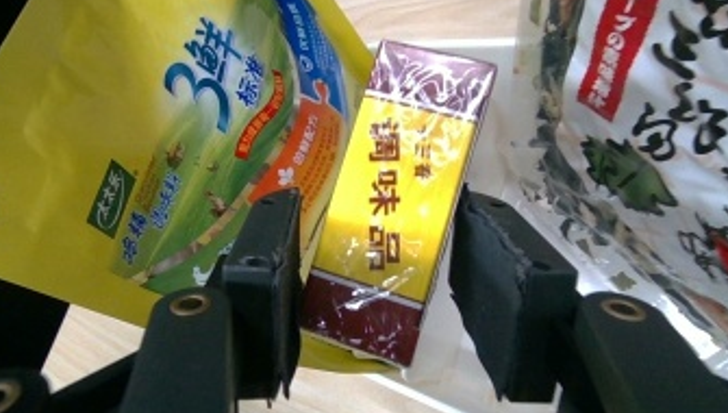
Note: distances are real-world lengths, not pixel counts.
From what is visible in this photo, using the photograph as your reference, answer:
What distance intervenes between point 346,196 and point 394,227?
0.011 m

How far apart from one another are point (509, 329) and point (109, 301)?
0.094 metres

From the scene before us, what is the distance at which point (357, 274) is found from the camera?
0.301ft

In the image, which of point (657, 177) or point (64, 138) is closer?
point (64, 138)

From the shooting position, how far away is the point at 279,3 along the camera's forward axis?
0.571ft

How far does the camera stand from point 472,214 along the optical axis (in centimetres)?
9.4

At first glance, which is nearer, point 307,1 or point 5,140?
point 5,140

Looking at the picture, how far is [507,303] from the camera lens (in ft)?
0.259

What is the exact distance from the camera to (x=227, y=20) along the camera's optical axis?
0.468 feet

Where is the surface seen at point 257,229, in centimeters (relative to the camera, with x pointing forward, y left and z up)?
(8.4, 1.9, -0.4)

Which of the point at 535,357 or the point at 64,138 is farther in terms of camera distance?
the point at 64,138

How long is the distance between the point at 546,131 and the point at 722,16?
0.084 metres

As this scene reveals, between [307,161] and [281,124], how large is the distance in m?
0.018

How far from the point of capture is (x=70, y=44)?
0.348 ft

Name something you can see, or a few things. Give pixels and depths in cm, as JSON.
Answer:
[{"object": "small yellow box", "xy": [398, 201], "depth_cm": 9.2}]

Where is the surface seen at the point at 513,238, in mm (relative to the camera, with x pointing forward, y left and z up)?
(82, -25, -5)

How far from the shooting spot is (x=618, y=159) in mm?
156

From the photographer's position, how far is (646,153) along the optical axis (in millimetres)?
139
